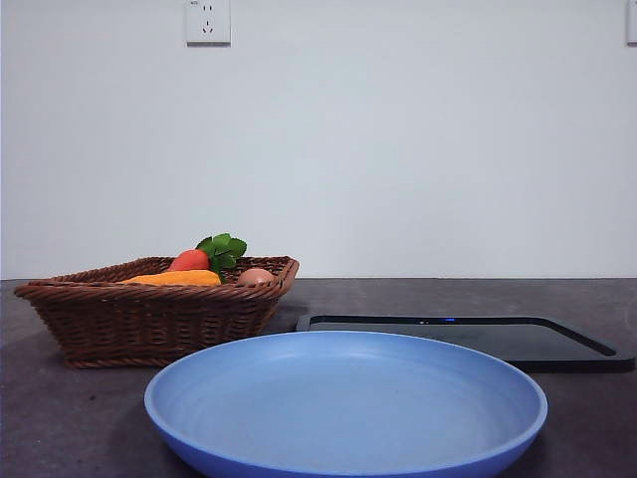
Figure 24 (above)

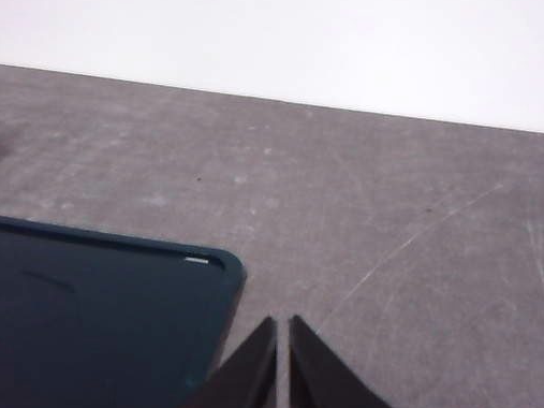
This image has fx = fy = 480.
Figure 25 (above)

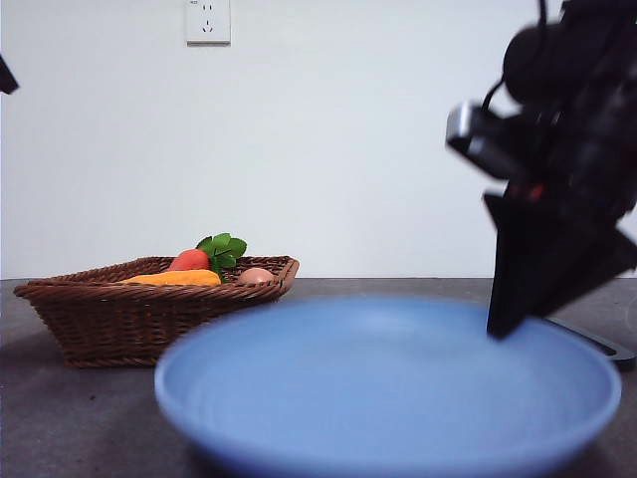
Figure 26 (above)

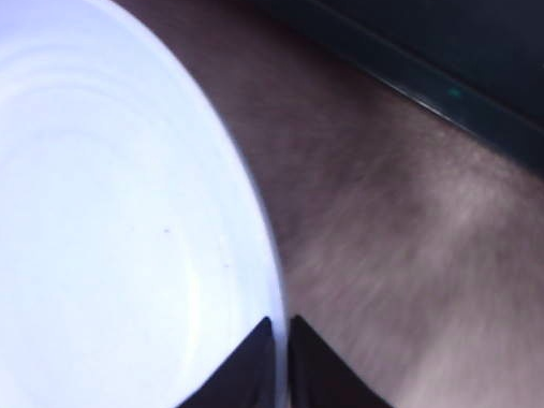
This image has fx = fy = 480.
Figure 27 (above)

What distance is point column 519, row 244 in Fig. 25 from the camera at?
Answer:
42.5 centimeters
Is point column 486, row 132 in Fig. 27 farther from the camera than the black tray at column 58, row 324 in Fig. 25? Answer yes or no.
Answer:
no
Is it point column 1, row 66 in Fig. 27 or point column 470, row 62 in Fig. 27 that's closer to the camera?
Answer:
point column 470, row 62 in Fig. 27
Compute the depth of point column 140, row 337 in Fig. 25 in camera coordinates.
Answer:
28.6 centimeters
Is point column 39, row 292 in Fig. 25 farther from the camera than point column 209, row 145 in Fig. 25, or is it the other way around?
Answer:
point column 209, row 145 in Fig. 25
